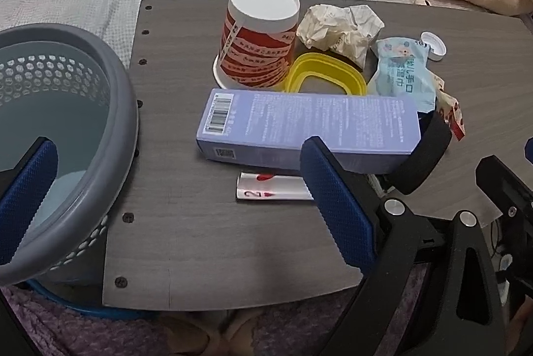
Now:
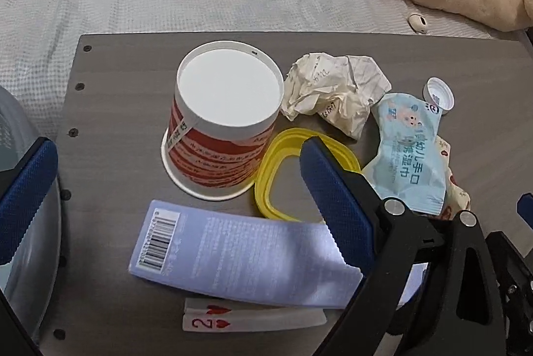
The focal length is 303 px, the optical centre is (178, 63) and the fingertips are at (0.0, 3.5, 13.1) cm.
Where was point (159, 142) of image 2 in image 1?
[210, 65]
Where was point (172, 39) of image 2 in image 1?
[216, 1]
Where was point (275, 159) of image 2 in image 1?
[298, 79]
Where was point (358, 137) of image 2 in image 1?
[362, 65]
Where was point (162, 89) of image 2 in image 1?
[210, 33]
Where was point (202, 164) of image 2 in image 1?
[247, 61]
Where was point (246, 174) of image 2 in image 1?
[278, 76]
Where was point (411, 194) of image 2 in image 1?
[407, 101]
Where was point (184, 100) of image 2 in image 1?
[235, 6]
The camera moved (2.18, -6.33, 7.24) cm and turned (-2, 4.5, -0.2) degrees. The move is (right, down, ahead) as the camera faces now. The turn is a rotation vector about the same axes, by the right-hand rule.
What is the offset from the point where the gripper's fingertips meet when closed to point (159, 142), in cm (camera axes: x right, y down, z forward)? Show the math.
Same point in image 1: (210, 65)
Lens distortion: small
Without the rotation = (210, 65) rotated by (2, -4.5, 0.2) degrees = (186, 55)
Disparity in y = 55 - 142 = -87 px
Pixels from centre = 55 - 63 = -8 px
Depth = (focal length * move down - pixels from centre * move ahead) / disparity = (303 * (-6.33) - (-8) * 7.24) / (-87) = (-1917.99 - (-57.92)) / (-87) = -1860.07 / (-87) = 21.4 cm
Right of the camera = (x - centre x) * depth / focal length = (159 - 178) * 21.4 / 303 = -1.3 cm
Down from the camera = (y - centre y) * depth / focal length = (142 - 63) * 21.4 / 303 = 5.6 cm
Offset = (right, down, depth) - fingertips = (-1.3, 5.6, 21.4) - (0.0, 3.5, 13.1) = (-1.3, 2.1, 8.3) cm
Between the fingers? no
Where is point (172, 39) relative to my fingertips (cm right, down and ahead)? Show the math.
Same point in image 1: (216, 1)
Lens distortion: small
Without the rotation = (216, 1) rotated by (2, -4.5, 0.2) degrees = (192, -10)
Disparity in y = -10 - 39 = -49 px
Pixels from centre = -10 - 63 = -73 px
Depth = (focal length * move down - pixels from centre * move ahead) / disparity = (303 * (-6.33) - (-73) * 7.24) / (-49) = (-1917.99 - (-528.52)) / (-49) = -1389.47 / (-49) = 28.4 cm
Right of the camera = (x - centre x) * depth / focal length = (172 - 178) * 28.4 / 303 = -0.6 cm
Down from the camera = (y - centre y) * depth / focal length = (39 - 63) * 28.4 / 303 = -2.2 cm
Offset = (right, down, depth) - fingertips = (-0.6, -2.2, 28.4) - (0.0, 3.5, 13.1) = (-0.6, -5.7, 15.3) cm
Between the fingers? no
